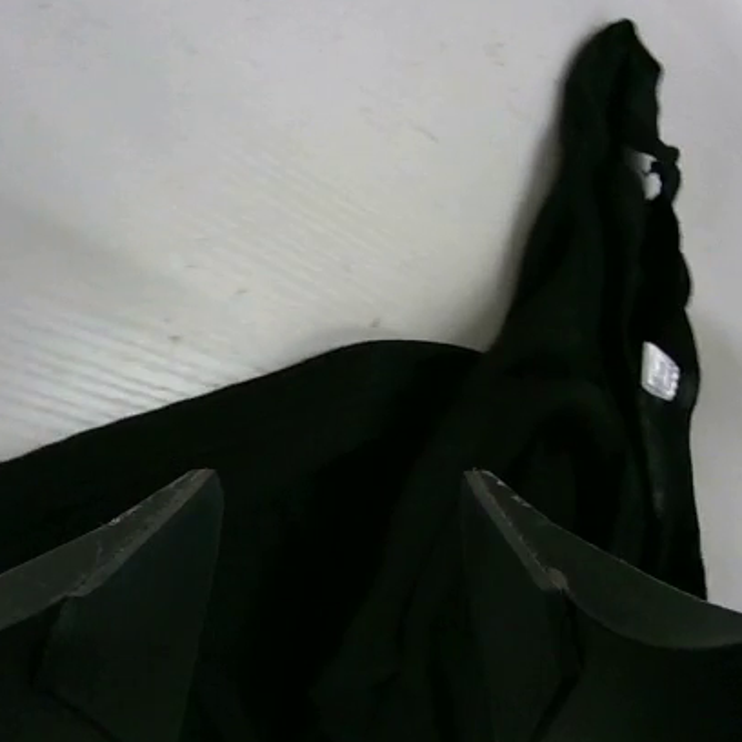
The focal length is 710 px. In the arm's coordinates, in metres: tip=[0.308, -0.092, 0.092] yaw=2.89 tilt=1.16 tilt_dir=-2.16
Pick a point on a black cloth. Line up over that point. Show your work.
Black cloth: at (339, 717)
Where the gripper would land: (182, 500)
Error right in the image ≈ 0.041 m
Error up in the image ≈ -0.065 m
Image right, in the arm's axes = (cos(yaw), sin(yaw)) = (cos(2.89), sin(2.89)) = (-0.969, 0.249)
Image up, in the arm's axes = (-sin(yaw), cos(yaw)) = (-0.249, -0.969)
Move = error right · image right + error up · image up = 0.041 · (-0.969, 0.249) + (-0.065) · (-0.249, -0.969) = (-0.024, 0.073) m
Target = tip + move = (0.308, -0.092) + (-0.024, 0.073) = (0.284, -0.019) m
Distance to move = √((-0.024)² + 0.073²) = 0.077 m
Lined up already (within 0.02 m)? 0.077 ≥ 0.02, so no
